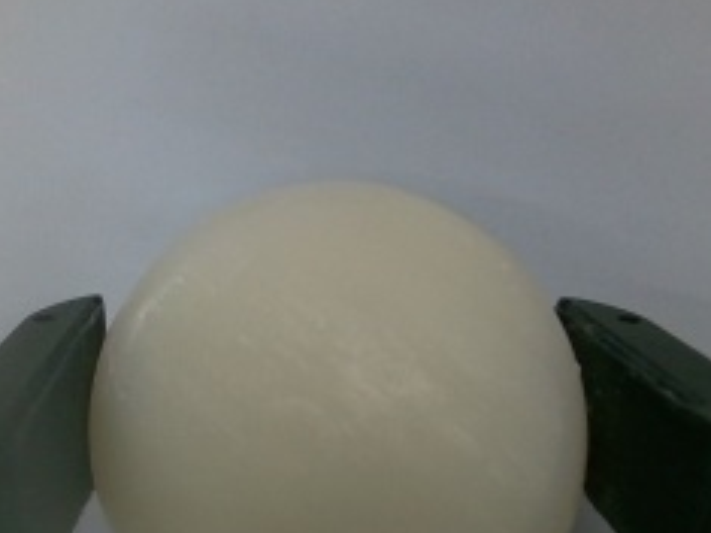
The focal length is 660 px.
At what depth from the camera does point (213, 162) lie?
0.447 feet

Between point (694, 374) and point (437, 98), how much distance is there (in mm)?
81

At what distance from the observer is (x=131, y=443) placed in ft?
0.246

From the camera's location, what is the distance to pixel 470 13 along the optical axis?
14.8 cm

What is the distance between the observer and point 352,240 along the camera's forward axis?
8.1cm

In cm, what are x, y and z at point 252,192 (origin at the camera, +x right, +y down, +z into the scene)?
(-2.1, -1.5, 13.3)

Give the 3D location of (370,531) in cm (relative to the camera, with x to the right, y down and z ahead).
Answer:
(0.2, 2.9, 7.1)

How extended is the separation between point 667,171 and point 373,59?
0.062 m

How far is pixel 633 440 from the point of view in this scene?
81mm

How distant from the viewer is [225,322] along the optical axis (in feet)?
0.250

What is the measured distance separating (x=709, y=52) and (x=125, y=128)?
0.121 meters

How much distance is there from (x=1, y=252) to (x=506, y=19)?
0.118m

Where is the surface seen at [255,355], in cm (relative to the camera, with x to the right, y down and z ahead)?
(-1.2, 1.0, 7.5)

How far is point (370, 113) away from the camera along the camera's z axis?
14.0 centimetres

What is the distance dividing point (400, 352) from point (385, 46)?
9.0cm

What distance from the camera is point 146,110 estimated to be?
0.463ft

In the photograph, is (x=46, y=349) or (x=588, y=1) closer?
(x=46, y=349)

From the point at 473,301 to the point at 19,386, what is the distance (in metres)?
0.053

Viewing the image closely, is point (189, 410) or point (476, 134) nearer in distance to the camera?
point (189, 410)

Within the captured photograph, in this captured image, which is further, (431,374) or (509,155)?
(509,155)

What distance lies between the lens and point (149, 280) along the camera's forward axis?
81mm
